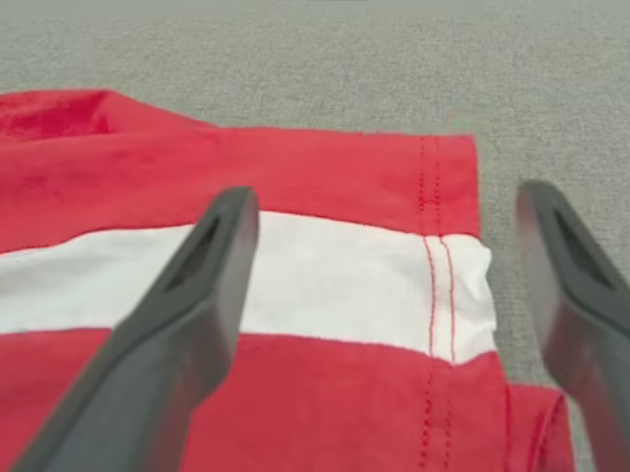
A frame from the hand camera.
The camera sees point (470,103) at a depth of 31.3 centimeters.
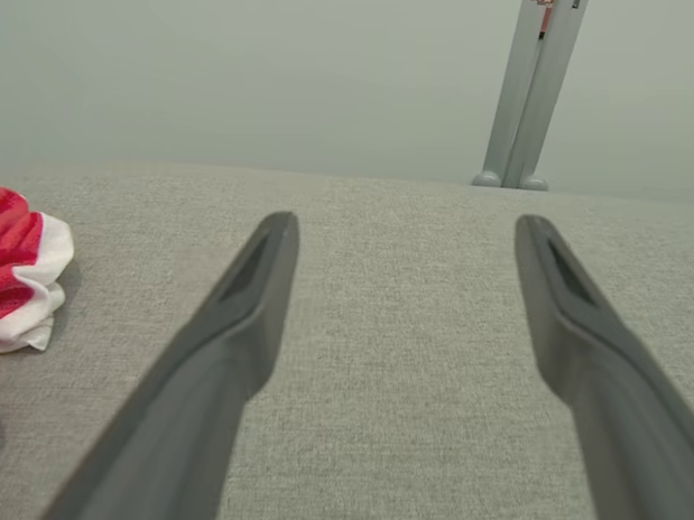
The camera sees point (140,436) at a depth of 6.7 centimeters.
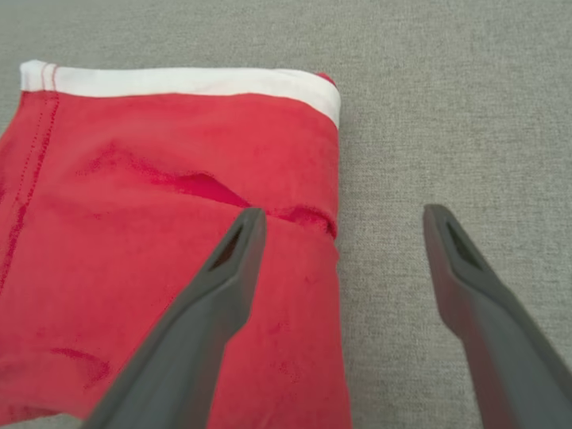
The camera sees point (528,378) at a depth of 6.2 centimeters.
